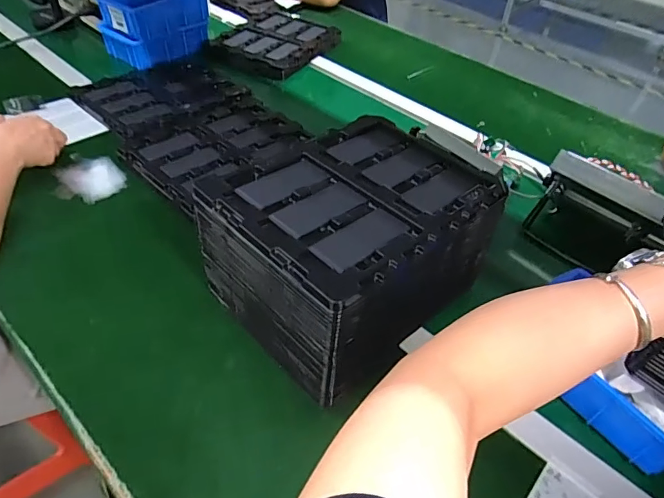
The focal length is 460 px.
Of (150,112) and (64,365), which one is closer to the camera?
(64,365)

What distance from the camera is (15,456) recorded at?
46.24 inches

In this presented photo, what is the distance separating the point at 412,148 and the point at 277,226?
219 mm

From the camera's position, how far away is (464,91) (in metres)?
0.97

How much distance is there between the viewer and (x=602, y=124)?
919 millimetres

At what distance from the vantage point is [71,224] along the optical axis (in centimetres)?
65.5

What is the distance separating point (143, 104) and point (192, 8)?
0.27 metres

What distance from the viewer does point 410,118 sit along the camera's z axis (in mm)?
889

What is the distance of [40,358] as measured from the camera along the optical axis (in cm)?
49.8

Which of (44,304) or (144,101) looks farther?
(144,101)

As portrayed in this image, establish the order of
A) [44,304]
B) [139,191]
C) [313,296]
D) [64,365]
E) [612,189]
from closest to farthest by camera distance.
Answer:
[313,296], [64,365], [44,304], [612,189], [139,191]

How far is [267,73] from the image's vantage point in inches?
38.22

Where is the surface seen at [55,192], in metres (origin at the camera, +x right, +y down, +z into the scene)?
(-0.404, -0.084, 0.689)

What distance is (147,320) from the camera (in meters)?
0.55

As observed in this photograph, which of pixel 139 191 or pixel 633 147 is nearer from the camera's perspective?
pixel 139 191

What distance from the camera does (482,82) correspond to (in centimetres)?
98.4

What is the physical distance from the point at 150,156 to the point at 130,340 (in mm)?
324

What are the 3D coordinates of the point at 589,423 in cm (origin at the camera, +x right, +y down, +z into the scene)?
(27.1, 18.3, 47.2)

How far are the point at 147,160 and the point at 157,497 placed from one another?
1.609ft

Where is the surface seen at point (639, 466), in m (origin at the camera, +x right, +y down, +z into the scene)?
(0.302, 0.213, 0.438)

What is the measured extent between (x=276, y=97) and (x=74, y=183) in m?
0.40

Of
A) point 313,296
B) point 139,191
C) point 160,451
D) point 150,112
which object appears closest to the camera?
point 313,296

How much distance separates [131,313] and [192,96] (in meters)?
0.51
